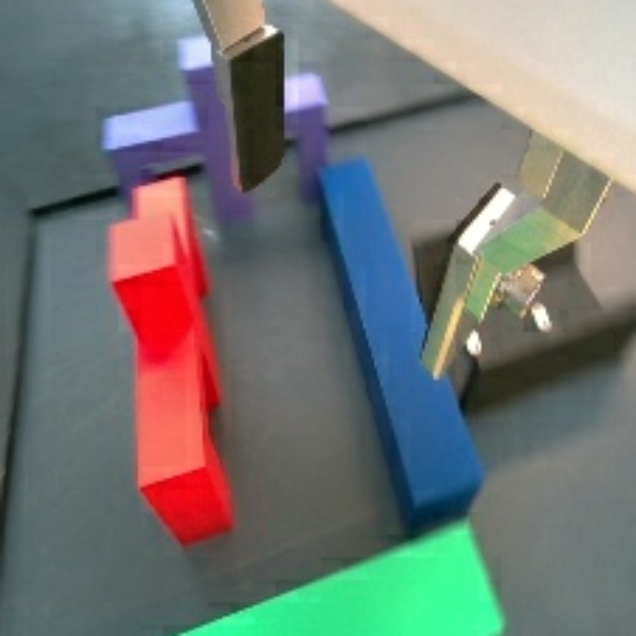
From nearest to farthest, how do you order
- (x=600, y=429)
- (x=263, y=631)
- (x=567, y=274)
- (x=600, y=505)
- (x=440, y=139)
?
(x=263, y=631) → (x=600, y=505) → (x=600, y=429) → (x=567, y=274) → (x=440, y=139)

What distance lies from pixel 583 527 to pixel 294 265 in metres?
0.223

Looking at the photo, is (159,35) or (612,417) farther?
(159,35)

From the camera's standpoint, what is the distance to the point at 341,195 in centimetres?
31.6

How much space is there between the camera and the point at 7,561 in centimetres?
24.1

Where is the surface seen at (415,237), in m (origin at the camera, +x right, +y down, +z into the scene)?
(0.075, -0.047, 0.345)

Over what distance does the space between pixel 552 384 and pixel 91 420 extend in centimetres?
29.6

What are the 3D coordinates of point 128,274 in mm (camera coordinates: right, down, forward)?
(-87, -15, 202)

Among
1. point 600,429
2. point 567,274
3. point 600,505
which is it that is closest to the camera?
point 600,505

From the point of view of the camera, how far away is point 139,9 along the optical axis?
362 mm

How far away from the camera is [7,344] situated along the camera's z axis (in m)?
0.298

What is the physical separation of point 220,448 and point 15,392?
14.8cm

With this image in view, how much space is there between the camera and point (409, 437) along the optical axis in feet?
0.749

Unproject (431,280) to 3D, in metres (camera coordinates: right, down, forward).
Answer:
(0.076, -0.019, 0.296)

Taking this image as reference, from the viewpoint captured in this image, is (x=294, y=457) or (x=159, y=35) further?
(x=159, y=35)

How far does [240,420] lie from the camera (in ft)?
0.906

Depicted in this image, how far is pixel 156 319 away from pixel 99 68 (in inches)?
9.13

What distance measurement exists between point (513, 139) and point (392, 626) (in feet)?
1.097

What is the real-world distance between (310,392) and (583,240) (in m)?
0.229

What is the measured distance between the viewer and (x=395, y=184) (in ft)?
1.226

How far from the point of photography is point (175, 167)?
380mm

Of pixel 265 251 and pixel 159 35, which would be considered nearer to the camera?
pixel 265 251

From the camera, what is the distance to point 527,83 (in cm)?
6.3
